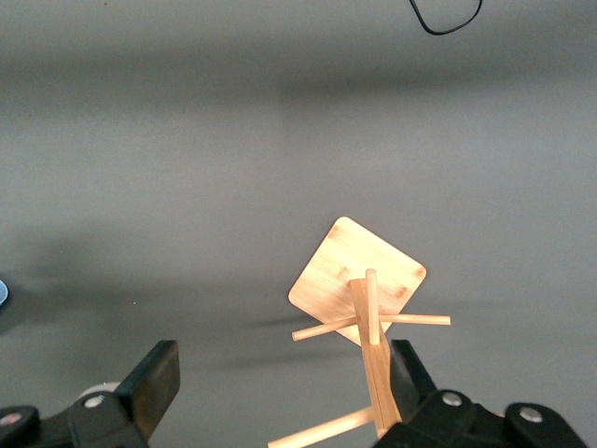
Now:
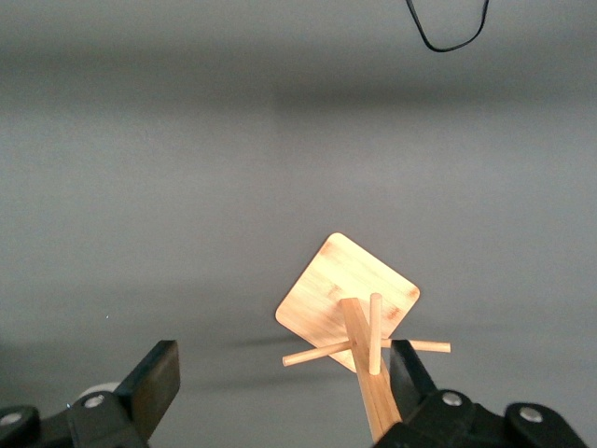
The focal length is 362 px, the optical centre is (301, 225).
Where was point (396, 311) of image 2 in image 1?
[404, 290]
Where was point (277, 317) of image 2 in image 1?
[290, 299]
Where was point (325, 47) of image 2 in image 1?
[325, 37]
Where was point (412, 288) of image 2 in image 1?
[419, 268]
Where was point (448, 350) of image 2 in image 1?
[449, 323]
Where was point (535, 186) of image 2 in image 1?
[540, 163]
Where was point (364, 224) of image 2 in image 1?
[369, 207]
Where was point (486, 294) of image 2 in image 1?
[493, 271]
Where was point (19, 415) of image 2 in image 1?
on the gripper
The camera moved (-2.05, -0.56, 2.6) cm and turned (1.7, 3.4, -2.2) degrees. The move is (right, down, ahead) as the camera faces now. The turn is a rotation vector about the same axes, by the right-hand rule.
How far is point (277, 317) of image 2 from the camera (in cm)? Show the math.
Same point in image 1: (290, 299)
Lens distortion: small
Corrected for the turn = (290, 299) rotated by (-1.7, -3.4, 2.2) degrees = (265, 310)
Disparity in x = 265 − 277 = -12 px
Pixels from centre = 265 − 301 = -36 px
Depth = (focal length × move right − pixels from centre × move ahead) / disparity = (362 × (-2.05) − (-36) × 2.6) / (-12) = (-742.1 − (-93.6)) / (-12) = -648.5 / (-12) = 54.0 cm
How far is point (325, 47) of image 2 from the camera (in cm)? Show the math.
Same point in image 1: (325, 37)
Lens distortion: small
Corrected for the turn = (325, 37) rotated by (-1.7, -3.4, 2.2) degrees = (310, 52)
Disparity in x = 310 − 325 = -15 px
Pixels from centre = 310 − 301 = 9 px
Depth = (focal length × move right − pixels from centre × move ahead) / disparity = (362 × (-2.05) − 9 × 2.6) / (-15) = (-742.1 − 23.4) / (-15) = -765.5 / (-15) = 51.0 cm
